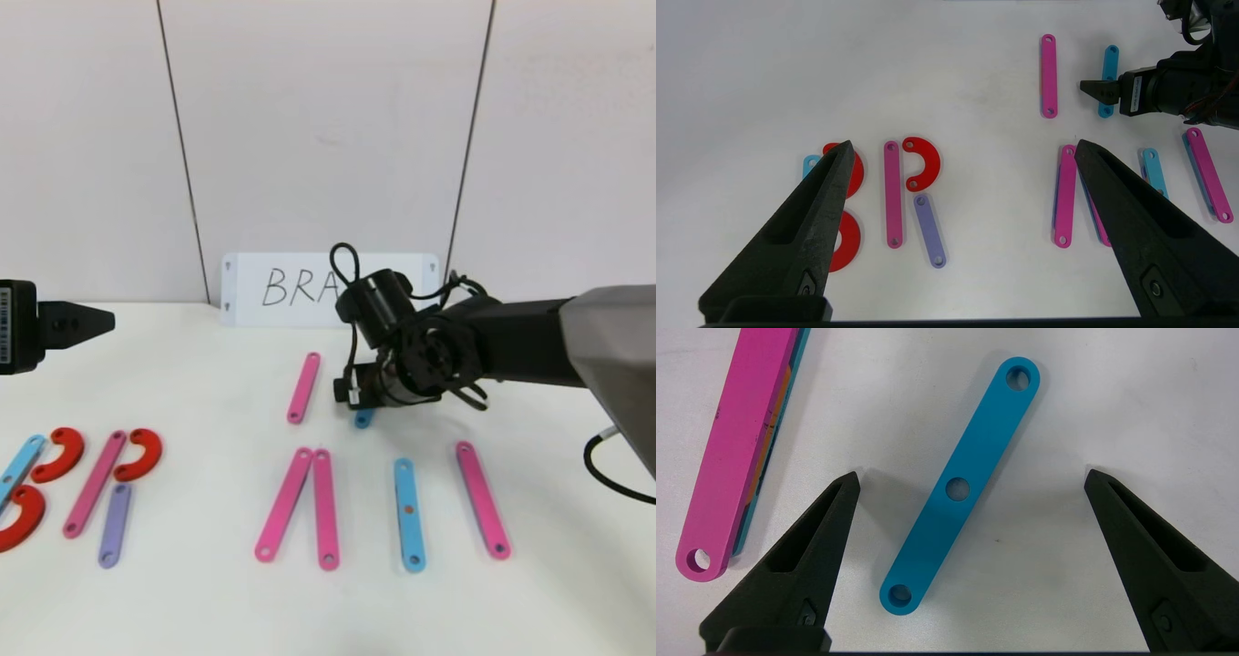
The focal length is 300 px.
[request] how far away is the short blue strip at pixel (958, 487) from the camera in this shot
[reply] around 5.0 in
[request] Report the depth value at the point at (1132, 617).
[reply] around 5.2 in
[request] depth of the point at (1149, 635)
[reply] around 3.3 in
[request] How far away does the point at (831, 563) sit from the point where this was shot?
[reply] around 3.8 in
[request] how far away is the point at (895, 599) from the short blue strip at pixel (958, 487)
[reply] around 2.2 in
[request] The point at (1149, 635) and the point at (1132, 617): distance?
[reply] around 2.2 in
